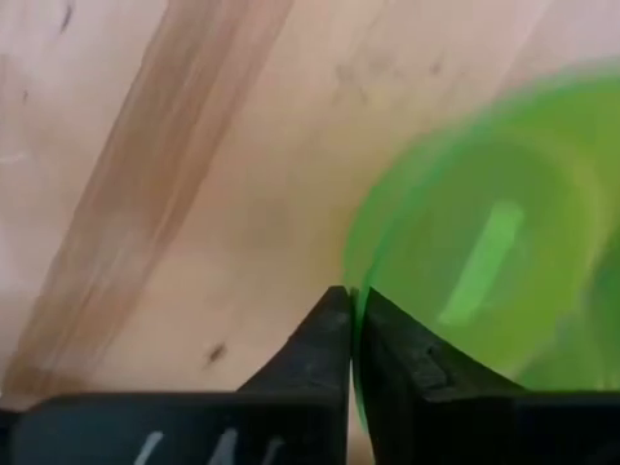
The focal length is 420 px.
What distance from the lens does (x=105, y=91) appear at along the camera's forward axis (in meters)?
0.099

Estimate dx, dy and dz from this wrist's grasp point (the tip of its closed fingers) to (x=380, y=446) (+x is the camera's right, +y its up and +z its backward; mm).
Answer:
(3, -20, 32)

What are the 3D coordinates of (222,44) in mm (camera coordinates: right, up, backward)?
(-22, 47, -104)

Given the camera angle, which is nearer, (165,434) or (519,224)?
(165,434)

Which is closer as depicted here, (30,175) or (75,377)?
(30,175)

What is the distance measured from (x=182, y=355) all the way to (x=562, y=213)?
0.431 ft

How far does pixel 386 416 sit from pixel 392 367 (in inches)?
0.43

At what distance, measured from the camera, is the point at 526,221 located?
13.6cm

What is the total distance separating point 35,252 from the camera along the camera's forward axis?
0.347 feet

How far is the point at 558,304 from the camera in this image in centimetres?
14.6

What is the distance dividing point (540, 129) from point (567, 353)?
78 millimetres

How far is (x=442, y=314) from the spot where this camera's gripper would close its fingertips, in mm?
44

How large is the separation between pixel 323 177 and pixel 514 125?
61mm

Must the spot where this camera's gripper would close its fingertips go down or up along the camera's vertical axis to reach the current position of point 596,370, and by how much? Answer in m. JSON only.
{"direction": "down", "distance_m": 0.027}

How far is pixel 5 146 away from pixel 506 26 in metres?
0.142

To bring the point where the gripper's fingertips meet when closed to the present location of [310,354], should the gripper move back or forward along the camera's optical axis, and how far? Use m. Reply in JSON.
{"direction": "back", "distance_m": 0.040}

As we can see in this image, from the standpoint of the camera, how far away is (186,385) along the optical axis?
133 mm

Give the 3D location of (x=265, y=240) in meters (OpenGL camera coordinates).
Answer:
(-0.013, -0.003, -0.126)

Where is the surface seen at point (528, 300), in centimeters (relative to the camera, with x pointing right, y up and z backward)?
(7.6, -2.4, -14.4)

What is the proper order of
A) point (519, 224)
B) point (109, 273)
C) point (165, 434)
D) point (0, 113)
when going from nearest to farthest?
point (165, 434) → point (0, 113) → point (109, 273) → point (519, 224)

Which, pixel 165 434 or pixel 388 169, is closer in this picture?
pixel 165 434

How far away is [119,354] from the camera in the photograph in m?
0.123

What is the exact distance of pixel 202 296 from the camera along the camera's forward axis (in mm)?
125

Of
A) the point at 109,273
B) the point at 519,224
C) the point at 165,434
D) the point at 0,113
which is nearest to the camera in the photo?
the point at 165,434

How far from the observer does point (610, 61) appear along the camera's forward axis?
14.4 centimetres

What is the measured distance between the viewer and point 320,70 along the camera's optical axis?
0.114 m

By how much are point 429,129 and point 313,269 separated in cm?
5.7
